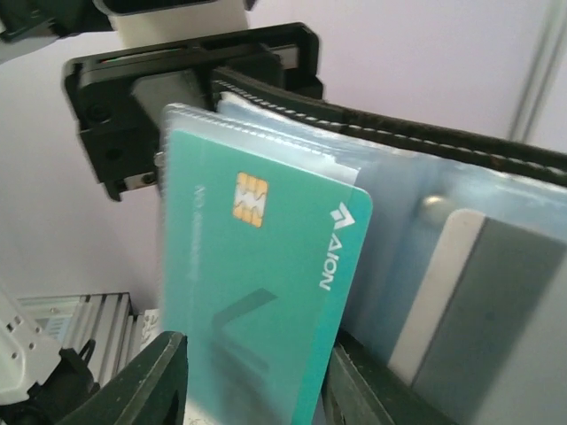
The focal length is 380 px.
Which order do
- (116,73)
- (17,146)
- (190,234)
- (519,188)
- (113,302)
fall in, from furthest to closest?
(113,302)
(17,146)
(116,73)
(190,234)
(519,188)

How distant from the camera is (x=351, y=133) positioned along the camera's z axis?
7.5 centimetres

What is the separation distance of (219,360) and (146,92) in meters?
0.086

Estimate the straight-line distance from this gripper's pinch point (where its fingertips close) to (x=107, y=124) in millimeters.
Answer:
96

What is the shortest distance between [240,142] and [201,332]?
0.051 meters

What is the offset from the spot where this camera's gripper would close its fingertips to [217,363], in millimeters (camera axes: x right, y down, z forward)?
(-11, 5, 5)

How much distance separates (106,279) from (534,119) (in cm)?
82.3

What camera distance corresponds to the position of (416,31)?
2.003 ft

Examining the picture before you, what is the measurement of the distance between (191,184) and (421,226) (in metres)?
0.050

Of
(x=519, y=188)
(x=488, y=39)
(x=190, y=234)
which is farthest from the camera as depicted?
(x=488, y=39)

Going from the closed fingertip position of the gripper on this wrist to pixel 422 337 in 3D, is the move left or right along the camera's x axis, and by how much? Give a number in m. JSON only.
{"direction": "right", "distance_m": 0.035}

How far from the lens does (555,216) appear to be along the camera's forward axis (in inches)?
2.55

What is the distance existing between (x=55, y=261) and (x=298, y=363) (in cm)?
70.0

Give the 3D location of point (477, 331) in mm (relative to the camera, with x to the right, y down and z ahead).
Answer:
(36, 22, 74)

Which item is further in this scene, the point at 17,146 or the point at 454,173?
the point at 17,146

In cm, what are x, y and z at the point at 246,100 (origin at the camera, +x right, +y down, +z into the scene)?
(-1.0, -2.8, 9.6)

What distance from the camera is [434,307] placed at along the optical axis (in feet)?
0.253

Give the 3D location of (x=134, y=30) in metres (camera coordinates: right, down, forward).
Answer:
(-0.055, -0.066, 0.134)

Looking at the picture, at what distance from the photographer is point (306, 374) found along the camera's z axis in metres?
0.085

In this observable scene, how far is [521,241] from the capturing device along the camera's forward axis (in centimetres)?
6.7

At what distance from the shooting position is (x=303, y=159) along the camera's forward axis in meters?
0.073

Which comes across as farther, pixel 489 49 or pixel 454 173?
pixel 489 49

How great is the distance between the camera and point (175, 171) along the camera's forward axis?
0.297ft

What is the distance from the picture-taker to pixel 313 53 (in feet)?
0.522

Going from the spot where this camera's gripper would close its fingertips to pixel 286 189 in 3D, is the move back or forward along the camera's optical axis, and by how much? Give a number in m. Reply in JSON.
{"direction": "back", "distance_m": 0.021}

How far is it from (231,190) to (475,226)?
4.7cm

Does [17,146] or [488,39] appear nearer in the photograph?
[17,146]
